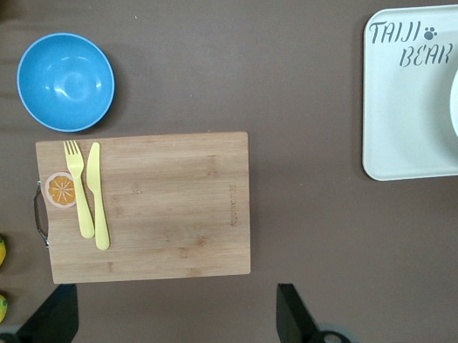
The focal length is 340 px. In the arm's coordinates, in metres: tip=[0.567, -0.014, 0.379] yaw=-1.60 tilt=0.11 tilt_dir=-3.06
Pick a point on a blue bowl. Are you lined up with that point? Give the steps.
Blue bowl: pixel (65, 72)
Spot straight below the gripper: (189, 157)
Error right in the picture ≈ -0.179 m
Error up in the picture ≈ 0.133 m
Picture right, in the arm's axes = (cos(yaw), sin(yaw)) = (cos(-1.60), sin(-1.60)) = (-0.029, -1.000)
Picture up, in the arm's axes = (-sin(yaw), cos(yaw)) = (1.000, -0.029)
Move = error right × picture right + error up × picture up = -0.179 × (-0.029, -1.000) + 0.133 × (1.000, -0.029) = (0.138, 0.175) m
Goal = tip + move = (0.567, -0.014) + (0.138, 0.175) = (0.705, 0.161) m
Length of the move = √(0.138² + 0.175²) = 0.223 m
Lined up (within 0.02 m)? 0.223 ≥ 0.02, so no
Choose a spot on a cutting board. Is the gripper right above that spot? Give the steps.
Cutting board: pixel (175, 189)
Spot straight below the gripper: (189, 157)
Error right in the picture ≈ -0.023 m
Error up in the picture ≈ -0.051 m
Picture right, in the arm's axes = (cos(yaw), sin(yaw)) = (cos(-1.60), sin(-1.60)) = (-0.029, -1.000)
Picture up, in the arm's axes = (-sin(yaw), cos(yaw)) = (1.000, -0.029)
Move = error right × picture right + error up × picture up = -0.023 × (-0.029, -1.000) + (-0.051) × (1.000, -0.029) = (-0.050, 0.024) m
Goal = tip + move = (0.567, -0.014) + (-0.050, 0.024) = (0.517, 0.010) m
Length of the move = √((-0.050)² + 0.024²) = 0.055 m
Lined up (within 0.02 m)? 0.055 ≥ 0.02, so no
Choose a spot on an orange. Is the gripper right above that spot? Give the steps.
Orange: pixel (59, 185)
Spot straight below the gripper: (189, 157)
Error right in the picture ≈ -0.204 m
Error up in the picture ≈ -0.038 m
Picture right, in the arm's axes = (cos(yaw), sin(yaw)) = (cos(-1.60), sin(-1.60)) = (-0.029, -1.000)
Picture up, in the arm's axes = (-sin(yaw), cos(yaw)) = (1.000, -0.029)
Move = error right × picture right + error up × picture up = -0.204 × (-0.029, -1.000) + (-0.038) × (1.000, -0.029) = (-0.032, 0.205) m
Goal = tip + move = (0.567, -0.014) + (-0.032, 0.205) = (0.535, 0.191) m
Length of the move = √((-0.032)² + 0.205²) = 0.207 m
Lined up (within 0.02 m)? 0.207 ≥ 0.02, so no
